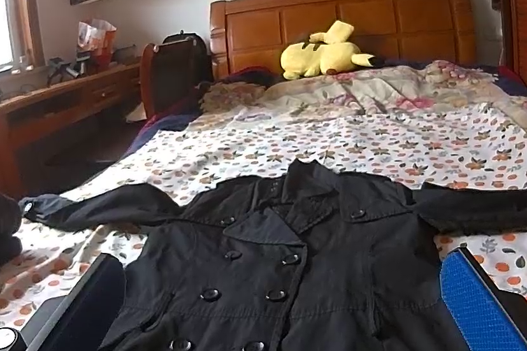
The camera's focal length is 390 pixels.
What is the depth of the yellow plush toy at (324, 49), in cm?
200.2
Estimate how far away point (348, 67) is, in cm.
192.0
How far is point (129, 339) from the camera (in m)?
0.400
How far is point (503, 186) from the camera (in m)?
0.672
